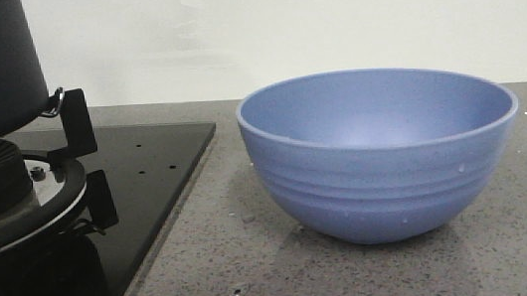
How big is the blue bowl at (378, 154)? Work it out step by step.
Real span ~ 12.1 cm
Edges: (250, 156), (499, 156)
Span in pixels = 499 - 250 = 249 px
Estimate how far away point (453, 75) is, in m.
0.303
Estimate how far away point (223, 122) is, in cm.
48.6
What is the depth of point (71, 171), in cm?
35.4
